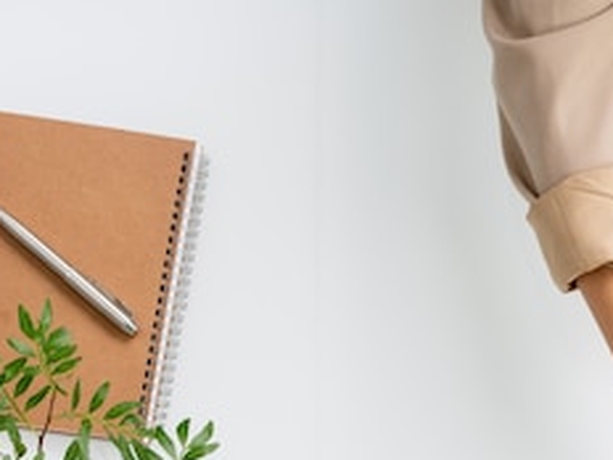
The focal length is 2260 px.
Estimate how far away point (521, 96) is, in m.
1.442
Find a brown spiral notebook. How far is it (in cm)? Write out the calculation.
Position in the image: (91, 233)
Edges: (72, 429), (85, 125)
Span in the image = √((85 − 72)² + (429 − 125)²) = 304 px
Real span ≈ 20.9 cm
Distance from the camera = focal length × real span / span in the image = 2260 × 20.9 / 304 = 155.4 cm
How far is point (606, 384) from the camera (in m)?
1.552
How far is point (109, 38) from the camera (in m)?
1.588
